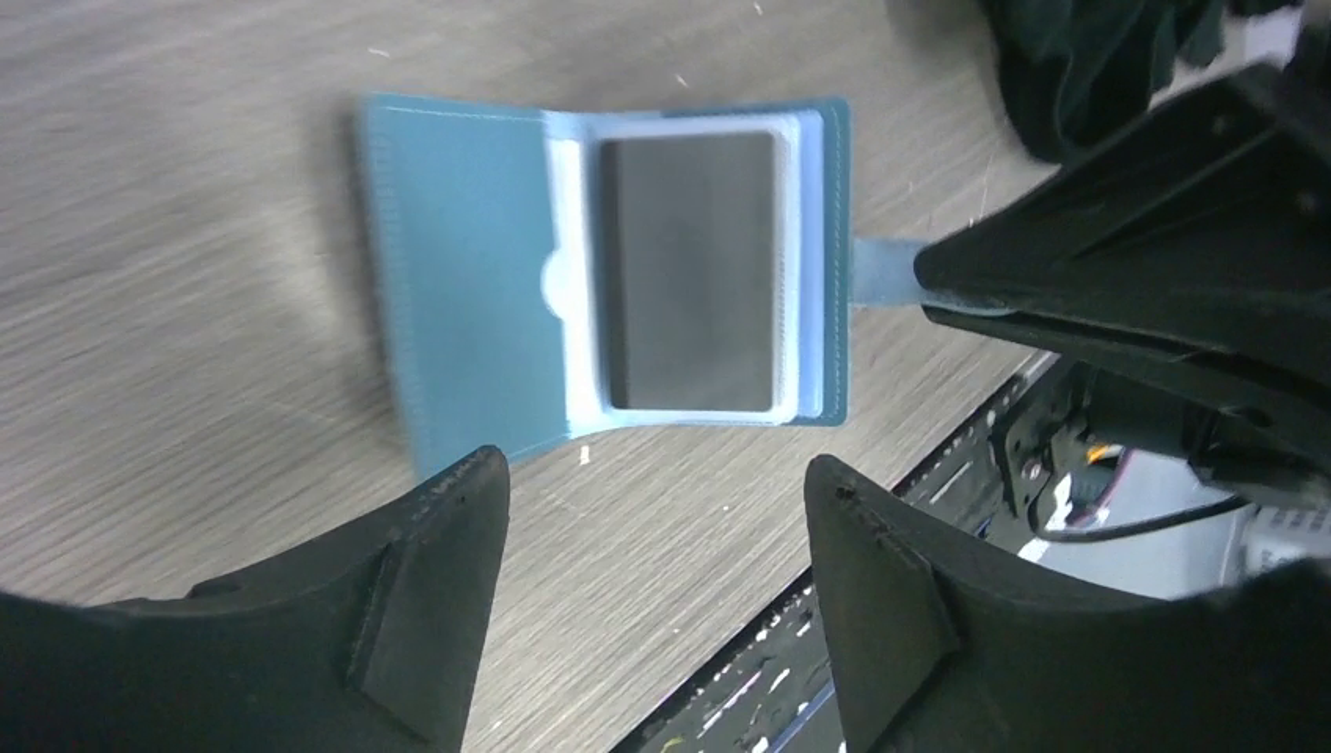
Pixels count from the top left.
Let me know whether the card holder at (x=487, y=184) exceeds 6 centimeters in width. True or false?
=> True
